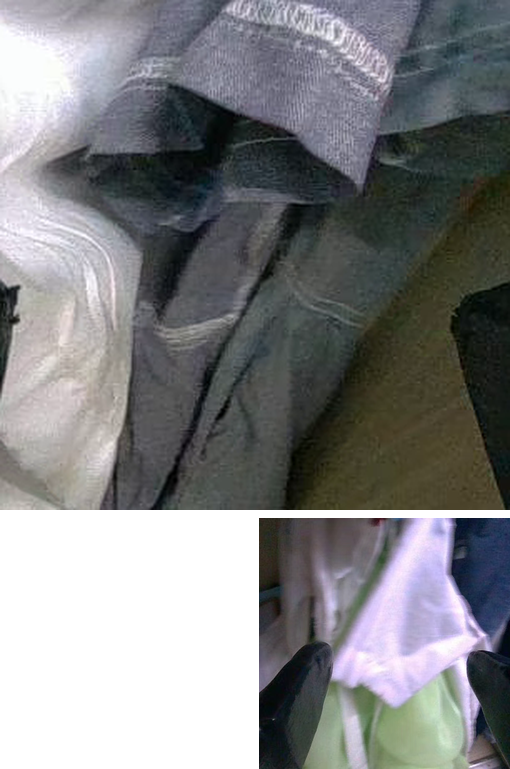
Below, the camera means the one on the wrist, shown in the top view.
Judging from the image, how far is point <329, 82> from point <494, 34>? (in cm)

around 4.1 cm

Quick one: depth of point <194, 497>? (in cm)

around 29.9 cm

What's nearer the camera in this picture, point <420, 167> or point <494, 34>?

point <494, 34>

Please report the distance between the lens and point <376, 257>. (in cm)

around 23.5 cm

